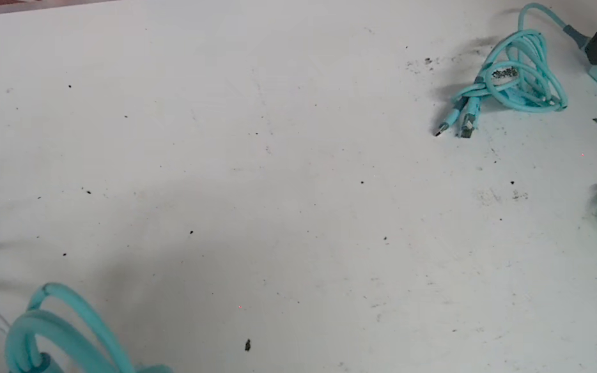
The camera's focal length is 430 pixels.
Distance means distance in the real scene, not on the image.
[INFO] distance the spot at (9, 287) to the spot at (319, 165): 8 inches
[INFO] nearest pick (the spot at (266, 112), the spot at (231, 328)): The spot at (231, 328)
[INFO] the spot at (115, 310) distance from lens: 9 inches
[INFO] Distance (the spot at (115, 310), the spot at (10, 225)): 3 inches
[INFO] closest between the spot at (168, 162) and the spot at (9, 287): The spot at (9, 287)
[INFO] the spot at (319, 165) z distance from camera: 12 inches
